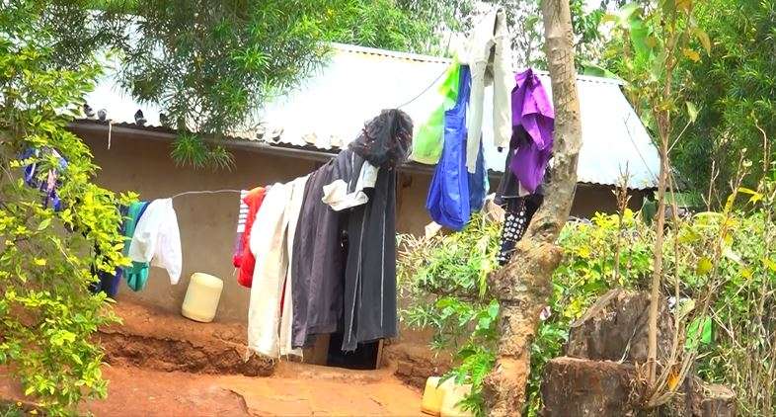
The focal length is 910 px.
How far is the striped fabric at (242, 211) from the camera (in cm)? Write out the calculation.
Opposite edges: (245, 189), (241, 233)
True span ~ 28.0 cm
Apparent span = sqrt((245 - 241)**2 + (233 - 189)**2) = 44 px
Distance from the camera = focal length * true span / apparent span = 910 * 28.0 / 44 = 579.1 cm
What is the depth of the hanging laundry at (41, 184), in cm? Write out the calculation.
Opposite edges: (56, 150), (56, 210)
True span ~ 36.2 cm
Apparent span = 210 - 150 = 60 px
Distance from the camera = focal length * true span / apparent span = 910 * 36.2 / 60 = 549.0 cm
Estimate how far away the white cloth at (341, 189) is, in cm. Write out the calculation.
Opposite edges: (323, 202), (378, 168)
True span ~ 35.1 cm
Apparent span = sqrt((378 - 323)**2 + (202 - 168)**2) = 65 px
Distance from the camera = focal length * true span / apparent span = 910 * 35.1 / 65 = 491.4 cm
